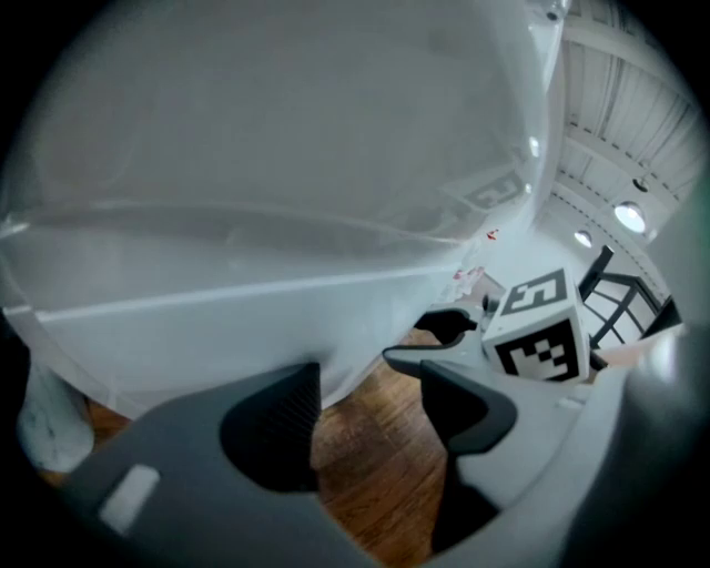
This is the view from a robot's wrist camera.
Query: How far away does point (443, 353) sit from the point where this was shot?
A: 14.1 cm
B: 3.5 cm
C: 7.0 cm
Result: A
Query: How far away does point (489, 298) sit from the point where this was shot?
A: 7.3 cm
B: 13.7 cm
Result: B
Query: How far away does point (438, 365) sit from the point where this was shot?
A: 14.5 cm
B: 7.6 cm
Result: B
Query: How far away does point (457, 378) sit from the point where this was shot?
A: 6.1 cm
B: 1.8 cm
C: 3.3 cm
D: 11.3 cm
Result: A
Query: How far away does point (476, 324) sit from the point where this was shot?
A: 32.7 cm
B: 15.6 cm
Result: B
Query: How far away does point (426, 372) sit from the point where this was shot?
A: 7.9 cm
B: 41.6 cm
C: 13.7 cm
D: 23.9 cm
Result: A
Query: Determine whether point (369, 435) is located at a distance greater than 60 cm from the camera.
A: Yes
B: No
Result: B
